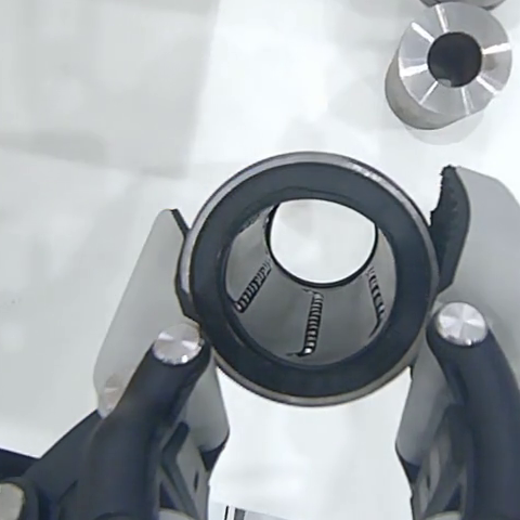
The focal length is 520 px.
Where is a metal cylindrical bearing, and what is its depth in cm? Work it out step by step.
Pixel: (293, 339)
Edge pixels: (245, 169), (381, 386)
Apparent size = √((381 - 245)² + (386 - 169)²) = 256 px
True size ≈ 4.7 cm
Depth = focal length × true size / apparent size = 520 × 4.7 / 256 = 9.5 cm
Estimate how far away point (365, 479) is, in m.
0.232
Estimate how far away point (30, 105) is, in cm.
22.9
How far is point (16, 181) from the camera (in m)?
0.231
